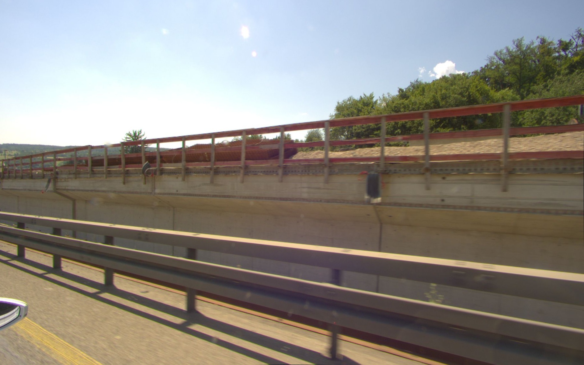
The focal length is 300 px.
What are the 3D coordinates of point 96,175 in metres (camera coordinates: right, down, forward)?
(-10.61, -0.66, 16.15)

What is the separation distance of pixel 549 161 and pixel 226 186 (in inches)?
369

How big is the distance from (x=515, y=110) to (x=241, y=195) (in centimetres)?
829

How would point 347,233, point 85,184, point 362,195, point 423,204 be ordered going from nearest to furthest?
point 423,204 < point 362,195 < point 347,233 < point 85,184

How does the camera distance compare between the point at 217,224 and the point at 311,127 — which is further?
the point at 217,224

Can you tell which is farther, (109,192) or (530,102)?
(109,192)

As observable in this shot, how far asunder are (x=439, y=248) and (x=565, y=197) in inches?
122

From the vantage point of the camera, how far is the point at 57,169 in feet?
64.2

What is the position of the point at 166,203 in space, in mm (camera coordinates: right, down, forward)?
(-6008, 706, 14271)

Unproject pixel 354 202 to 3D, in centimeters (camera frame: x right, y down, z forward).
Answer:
(181, 39, 873)

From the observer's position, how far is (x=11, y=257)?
6826mm

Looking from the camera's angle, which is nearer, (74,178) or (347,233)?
(347,233)

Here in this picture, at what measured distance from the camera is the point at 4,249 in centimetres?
771

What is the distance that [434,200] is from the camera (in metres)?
7.64

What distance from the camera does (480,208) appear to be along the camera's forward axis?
714 cm

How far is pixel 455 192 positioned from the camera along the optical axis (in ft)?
24.3

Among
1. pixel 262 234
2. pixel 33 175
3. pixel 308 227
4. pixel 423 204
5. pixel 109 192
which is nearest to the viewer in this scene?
pixel 423 204

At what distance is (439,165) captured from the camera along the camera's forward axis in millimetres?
7564

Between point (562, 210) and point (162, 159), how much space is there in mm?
15093

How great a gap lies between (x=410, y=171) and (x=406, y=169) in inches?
6.5

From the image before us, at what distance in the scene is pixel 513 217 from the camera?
6935 millimetres

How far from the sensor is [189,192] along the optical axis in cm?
1235

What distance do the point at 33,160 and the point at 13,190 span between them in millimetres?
4857
